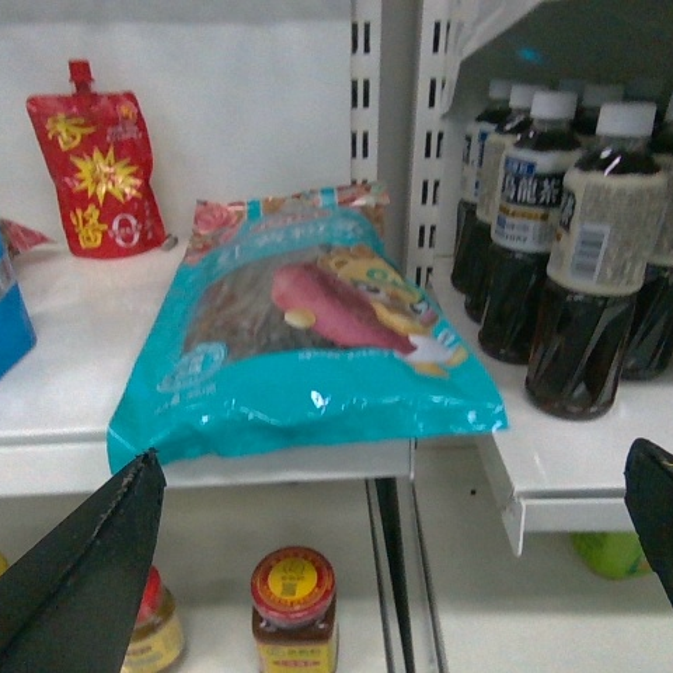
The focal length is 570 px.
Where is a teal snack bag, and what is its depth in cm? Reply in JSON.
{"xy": [299, 338], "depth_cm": 32.0}
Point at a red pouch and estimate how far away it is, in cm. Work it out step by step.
Position in the image: (100, 156)
Edges: (70, 62), (128, 257)
Apparent size = sqrt((128 - 70)^2 + (257 - 62)^2) = 203 px
True size ≈ 17.5 cm
Distance = focal length * true size / apparent size = 570 * 17.5 / 203 = 49.1 cm
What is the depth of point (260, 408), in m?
0.286
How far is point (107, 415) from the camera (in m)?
0.331
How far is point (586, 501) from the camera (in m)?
0.344
